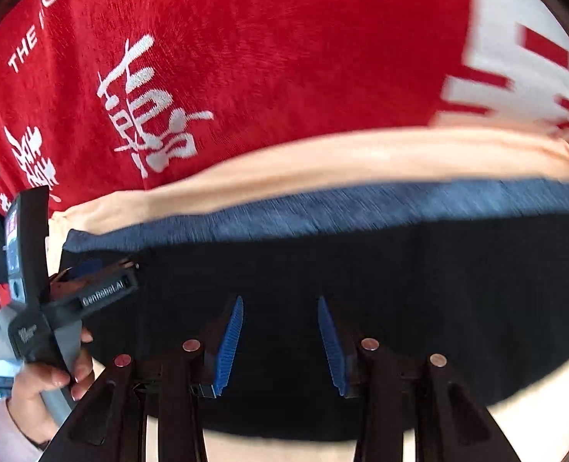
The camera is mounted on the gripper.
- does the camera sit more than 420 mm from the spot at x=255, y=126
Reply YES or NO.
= NO.
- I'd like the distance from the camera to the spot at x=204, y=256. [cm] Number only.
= 19.9
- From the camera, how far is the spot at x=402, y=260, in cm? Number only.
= 14.0
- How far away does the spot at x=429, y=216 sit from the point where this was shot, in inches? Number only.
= 5.9
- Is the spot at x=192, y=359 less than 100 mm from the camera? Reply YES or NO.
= YES.
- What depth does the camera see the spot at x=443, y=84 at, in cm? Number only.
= 11.4
